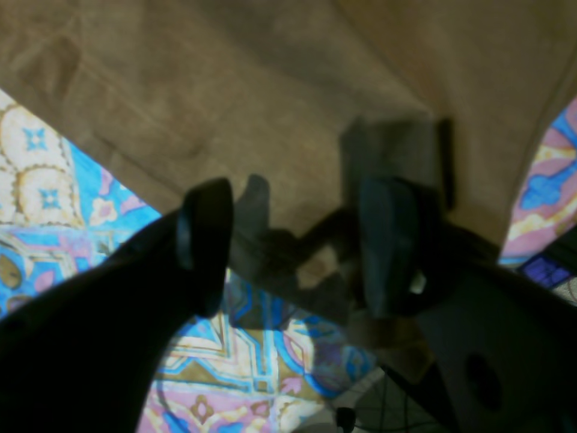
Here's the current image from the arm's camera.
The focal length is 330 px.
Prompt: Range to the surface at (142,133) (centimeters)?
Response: The surface at (142,133) has a depth from the camera of 15.0 centimeters.

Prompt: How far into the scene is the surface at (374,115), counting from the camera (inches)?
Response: The depth of the surface at (374,115) is 4.9 inches.

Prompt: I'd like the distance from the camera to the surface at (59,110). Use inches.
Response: The camera sees the surface at (59,110) at a depth of 6.0 inches.

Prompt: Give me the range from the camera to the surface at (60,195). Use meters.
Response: From where the picture was taken, the surface at (60,195) is about 0.166 meters away.

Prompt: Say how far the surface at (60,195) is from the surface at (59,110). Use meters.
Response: The surface at (60,195) and the surface at (59,110) are 0.041 meters apart.

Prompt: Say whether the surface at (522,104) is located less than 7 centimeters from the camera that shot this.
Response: Nope

